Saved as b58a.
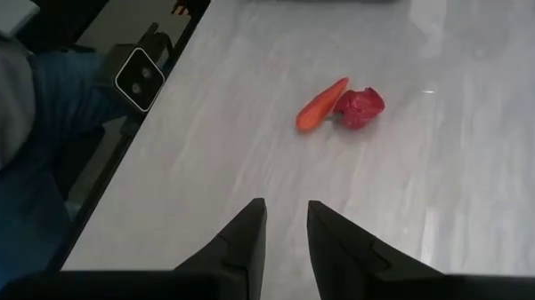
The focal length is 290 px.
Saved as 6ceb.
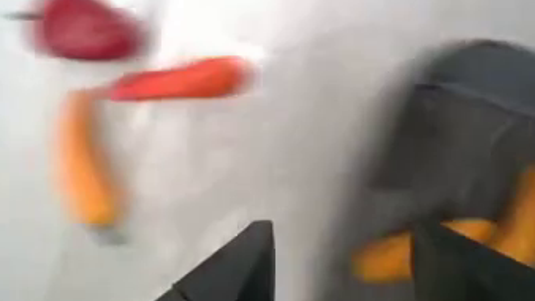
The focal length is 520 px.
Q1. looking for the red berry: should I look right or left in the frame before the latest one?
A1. Right

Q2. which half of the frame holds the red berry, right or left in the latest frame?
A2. Left

